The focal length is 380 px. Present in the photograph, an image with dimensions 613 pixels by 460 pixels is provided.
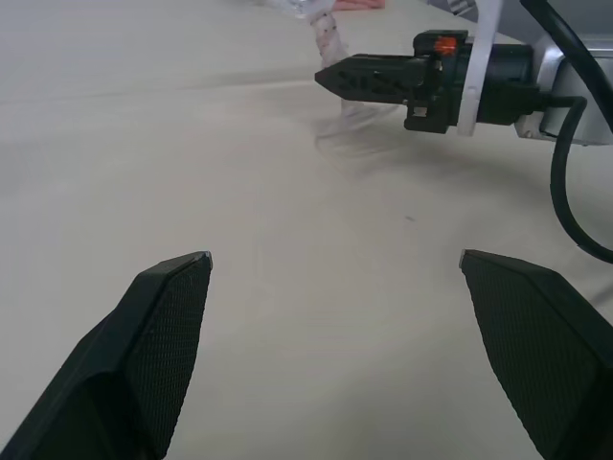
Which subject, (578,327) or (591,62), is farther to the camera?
(591,62)

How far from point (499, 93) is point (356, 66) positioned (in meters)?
0.09

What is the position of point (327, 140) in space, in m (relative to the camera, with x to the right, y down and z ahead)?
(0.016, -0.071, 0.296)

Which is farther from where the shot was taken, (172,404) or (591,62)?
(591,62)

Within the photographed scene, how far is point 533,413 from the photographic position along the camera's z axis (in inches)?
2.79

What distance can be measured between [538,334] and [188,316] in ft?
0.23

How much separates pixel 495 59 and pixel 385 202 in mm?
103

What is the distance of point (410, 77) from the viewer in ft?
0.74

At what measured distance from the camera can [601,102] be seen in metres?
0.18

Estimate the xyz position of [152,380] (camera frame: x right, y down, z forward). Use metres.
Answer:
(-0.027, 0.026, 0.065)

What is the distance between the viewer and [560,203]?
0.21 m

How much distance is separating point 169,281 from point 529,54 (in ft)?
0.76

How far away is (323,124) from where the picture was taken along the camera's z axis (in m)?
0.31

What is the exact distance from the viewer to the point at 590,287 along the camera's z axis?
204mm

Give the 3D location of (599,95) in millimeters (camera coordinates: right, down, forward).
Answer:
(144, -67, 183)

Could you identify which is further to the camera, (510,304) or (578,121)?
(578,121)

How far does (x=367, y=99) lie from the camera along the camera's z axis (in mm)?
253

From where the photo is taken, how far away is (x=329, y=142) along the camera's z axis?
29.4 centimetres

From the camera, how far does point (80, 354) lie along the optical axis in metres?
0.06

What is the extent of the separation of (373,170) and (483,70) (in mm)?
93
